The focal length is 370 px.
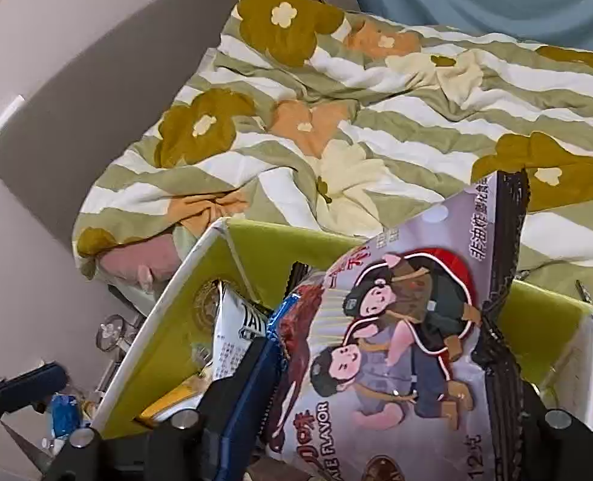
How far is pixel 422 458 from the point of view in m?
0.063

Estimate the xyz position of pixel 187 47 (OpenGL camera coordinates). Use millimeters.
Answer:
(-391, 637, -1093)

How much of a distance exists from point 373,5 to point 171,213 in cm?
110.7

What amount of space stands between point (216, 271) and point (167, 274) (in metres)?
0.492

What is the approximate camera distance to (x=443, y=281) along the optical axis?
3.36 inches

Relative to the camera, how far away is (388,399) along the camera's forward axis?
0.237 ft

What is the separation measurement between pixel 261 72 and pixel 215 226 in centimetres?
84.2

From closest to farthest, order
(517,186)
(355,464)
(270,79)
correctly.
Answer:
(355,464) < (517,186) < (270,79)

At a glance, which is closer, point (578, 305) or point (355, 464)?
point (355, 464)

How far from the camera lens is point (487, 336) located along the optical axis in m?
0.073

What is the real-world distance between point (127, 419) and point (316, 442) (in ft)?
0.671

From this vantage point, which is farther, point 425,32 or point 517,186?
point 425,32

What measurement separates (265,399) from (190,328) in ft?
0.587

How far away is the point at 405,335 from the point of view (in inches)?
3.16

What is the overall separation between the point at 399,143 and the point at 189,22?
884 millimetres

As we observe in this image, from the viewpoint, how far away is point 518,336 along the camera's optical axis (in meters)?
0.173

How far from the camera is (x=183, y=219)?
72.1cm

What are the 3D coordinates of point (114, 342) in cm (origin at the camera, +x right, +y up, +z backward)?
(-58.5, -30.6, -104.1)

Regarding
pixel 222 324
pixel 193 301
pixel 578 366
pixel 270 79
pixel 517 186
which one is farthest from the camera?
pixel 270 79

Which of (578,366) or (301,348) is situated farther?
(578,366)

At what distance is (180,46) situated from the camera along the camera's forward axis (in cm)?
107.5

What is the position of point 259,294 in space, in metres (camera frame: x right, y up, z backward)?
(-0.031, -0.043, -0.301)

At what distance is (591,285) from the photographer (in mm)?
397
